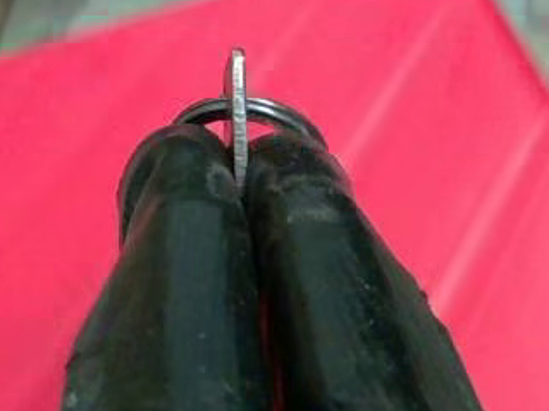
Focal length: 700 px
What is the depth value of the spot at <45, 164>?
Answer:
The spot at <45, 164> has a depth from the camera of 26.1 cm.
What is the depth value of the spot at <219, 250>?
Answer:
The spot at <219, 250> has a depth from the camera of 6.3 cm.
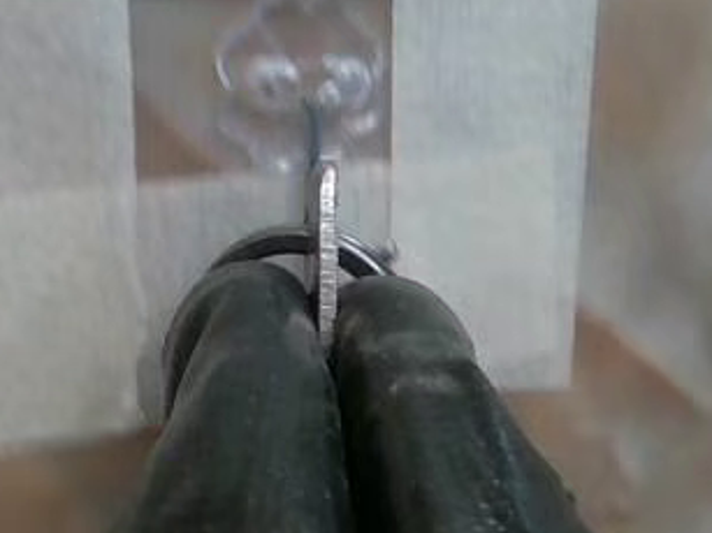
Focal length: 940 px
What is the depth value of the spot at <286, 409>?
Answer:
The spot at <286, 409> has a depth from the camera of 6.4 cm.
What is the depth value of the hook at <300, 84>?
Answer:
The hook at <300, 84> has a depth from the camera of 11.8 cm.
